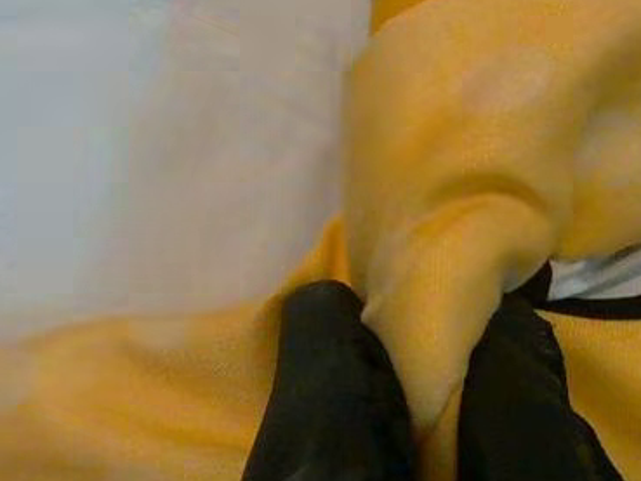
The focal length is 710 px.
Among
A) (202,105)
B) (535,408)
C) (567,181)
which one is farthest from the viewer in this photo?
(202,105)

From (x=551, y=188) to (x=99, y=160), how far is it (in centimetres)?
9.2

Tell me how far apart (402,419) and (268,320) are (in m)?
0.031

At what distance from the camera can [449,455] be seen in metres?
0.066

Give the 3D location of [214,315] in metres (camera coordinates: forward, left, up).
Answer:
(0.097, 0.014, -0.010)

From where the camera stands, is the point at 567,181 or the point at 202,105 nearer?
the point at 567,181

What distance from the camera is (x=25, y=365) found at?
0.101 m

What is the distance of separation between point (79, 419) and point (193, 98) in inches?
2.95

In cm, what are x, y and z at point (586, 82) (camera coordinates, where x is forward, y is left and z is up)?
(8.3, -3.2, 1.9)

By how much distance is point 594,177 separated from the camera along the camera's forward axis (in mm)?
91

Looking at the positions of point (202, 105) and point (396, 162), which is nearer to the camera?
point (396, 162)

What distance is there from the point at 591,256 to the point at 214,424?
57 mm

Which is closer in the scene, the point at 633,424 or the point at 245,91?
the point at 633,424

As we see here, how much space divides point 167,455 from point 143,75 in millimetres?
84

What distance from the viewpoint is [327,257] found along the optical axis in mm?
102

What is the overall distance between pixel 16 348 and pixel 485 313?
0.070m

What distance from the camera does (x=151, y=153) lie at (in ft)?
0.472

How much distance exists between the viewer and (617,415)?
9.1 cm

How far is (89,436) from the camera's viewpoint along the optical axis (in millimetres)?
94

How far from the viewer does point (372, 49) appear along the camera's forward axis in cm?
9.4

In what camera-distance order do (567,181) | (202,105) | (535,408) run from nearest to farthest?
(535,408) → (567,181) → (202,105)

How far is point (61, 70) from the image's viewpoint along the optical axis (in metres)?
0.147

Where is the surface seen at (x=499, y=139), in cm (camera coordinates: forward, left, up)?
(7.9, -2.0, 1.1)
